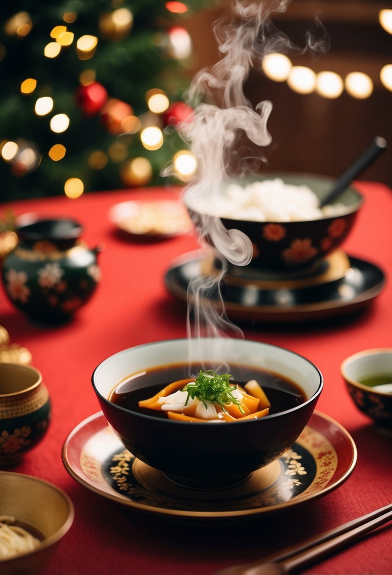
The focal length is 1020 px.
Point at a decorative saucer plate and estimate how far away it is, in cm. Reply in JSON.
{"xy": [237, 500], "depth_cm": 62.0}
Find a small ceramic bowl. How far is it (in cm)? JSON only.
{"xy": [207, 439], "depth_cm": 59.8}
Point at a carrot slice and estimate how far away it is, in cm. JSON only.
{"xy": [164, 393], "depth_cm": 66.3}
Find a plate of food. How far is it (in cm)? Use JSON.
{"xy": [151, 218], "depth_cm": 114.9}
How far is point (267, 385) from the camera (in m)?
0.675
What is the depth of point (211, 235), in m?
0.892
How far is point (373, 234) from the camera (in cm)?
114.7
